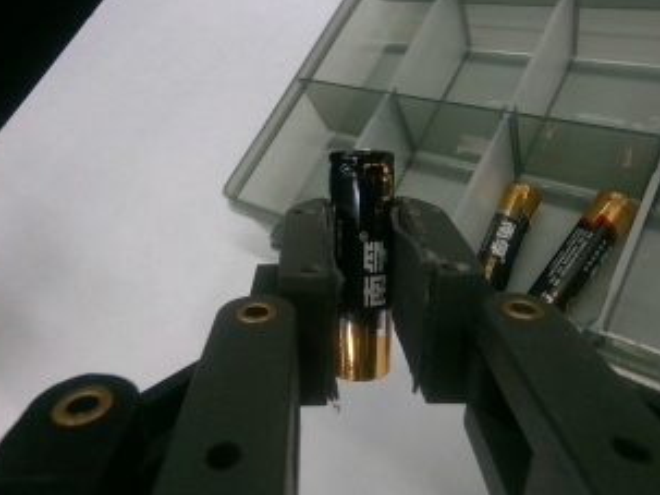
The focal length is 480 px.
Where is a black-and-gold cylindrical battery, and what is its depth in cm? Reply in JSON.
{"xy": [360, 166], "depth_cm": 9.2}
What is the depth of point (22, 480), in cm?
4.7
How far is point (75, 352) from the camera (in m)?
0.255
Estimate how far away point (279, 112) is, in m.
0.210
